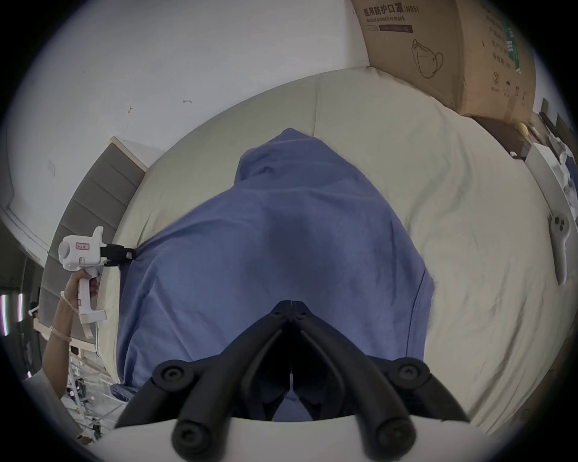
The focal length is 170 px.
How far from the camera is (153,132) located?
0.701 meters

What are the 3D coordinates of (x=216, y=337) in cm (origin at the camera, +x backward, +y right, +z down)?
(-18.0, -9.3, 13.6)

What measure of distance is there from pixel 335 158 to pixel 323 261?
157mm

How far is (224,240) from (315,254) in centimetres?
13.6

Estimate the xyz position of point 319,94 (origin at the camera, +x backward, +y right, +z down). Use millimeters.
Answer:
(-400, 92, -407)

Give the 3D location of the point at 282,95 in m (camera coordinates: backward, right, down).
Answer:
(-0.495, -0.022, -0.491)

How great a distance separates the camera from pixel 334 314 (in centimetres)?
15.1

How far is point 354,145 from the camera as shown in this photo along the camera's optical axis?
0.245m

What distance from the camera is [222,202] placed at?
27.4 cm

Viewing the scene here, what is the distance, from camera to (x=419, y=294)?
0.127 m

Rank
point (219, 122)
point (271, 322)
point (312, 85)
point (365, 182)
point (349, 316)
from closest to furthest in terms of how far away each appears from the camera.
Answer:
point (271, 322), point (349, 316), point (365, 182), point (312, 85), point (219, 122)

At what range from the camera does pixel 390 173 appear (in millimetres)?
198

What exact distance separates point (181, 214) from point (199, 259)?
15.7cm

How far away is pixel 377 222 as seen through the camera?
175 mm

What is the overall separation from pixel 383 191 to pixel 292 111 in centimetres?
35.1

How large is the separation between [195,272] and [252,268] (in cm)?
10.5

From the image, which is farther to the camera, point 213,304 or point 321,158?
point 321,158

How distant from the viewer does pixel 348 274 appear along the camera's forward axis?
164 millimetres

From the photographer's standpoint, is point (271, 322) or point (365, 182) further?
point (365, 182)

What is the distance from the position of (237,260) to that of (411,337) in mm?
219

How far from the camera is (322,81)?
471mm

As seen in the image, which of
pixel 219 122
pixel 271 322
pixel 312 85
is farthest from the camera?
pixel 219 122

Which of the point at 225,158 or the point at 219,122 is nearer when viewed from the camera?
the point at 225,158
